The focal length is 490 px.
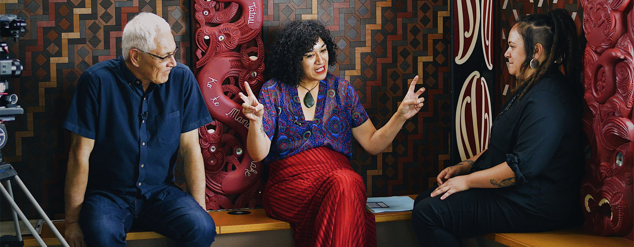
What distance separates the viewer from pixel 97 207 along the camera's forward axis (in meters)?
2.65

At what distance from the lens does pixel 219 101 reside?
10.9 feet

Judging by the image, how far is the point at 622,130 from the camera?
2.27 metres

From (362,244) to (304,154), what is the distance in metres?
0.71

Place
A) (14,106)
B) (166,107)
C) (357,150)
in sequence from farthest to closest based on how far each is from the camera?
(357,150) > (166,107) > (14,106)

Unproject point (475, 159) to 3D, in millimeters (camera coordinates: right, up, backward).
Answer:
(1006, -227, -3090)

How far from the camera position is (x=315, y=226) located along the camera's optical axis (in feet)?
9.02

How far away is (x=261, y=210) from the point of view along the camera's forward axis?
3.40 m

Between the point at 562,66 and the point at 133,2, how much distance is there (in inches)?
108

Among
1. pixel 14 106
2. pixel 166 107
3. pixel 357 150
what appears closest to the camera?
pixel 14 106

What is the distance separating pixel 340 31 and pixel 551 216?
1.86 metres

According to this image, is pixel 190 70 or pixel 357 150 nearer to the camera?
pixel 190 70

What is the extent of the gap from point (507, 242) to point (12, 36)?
2.78 metres

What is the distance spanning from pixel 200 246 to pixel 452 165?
203 centimetres

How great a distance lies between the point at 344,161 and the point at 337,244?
74cm

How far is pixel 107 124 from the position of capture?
278 centimetres

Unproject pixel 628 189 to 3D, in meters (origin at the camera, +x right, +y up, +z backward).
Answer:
(1.46, -0.31, -2.29)

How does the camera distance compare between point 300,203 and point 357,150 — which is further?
point 357,150

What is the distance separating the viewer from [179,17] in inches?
131

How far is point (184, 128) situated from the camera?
2975 mm

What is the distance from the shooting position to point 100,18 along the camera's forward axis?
3244mm

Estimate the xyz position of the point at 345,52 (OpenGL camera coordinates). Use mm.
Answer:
(208, 524, -3578)

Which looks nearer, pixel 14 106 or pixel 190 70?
pixel 14 106
